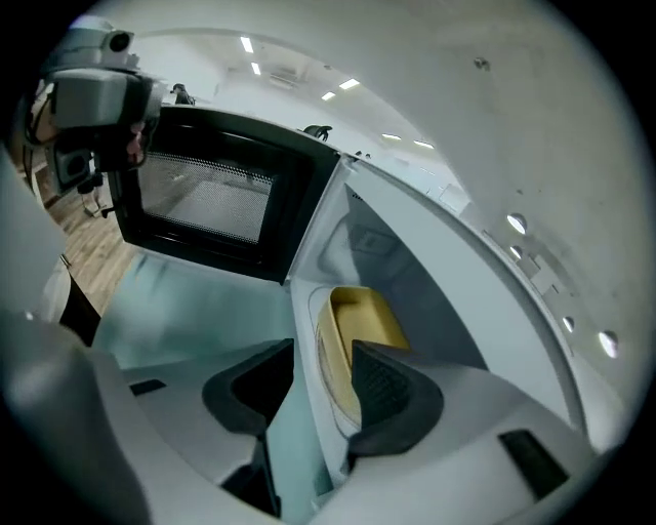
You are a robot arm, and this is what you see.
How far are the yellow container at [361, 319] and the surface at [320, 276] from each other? 0.104 m
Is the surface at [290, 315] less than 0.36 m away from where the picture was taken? Yes
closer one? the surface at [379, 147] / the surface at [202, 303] The surface at [202, 303]
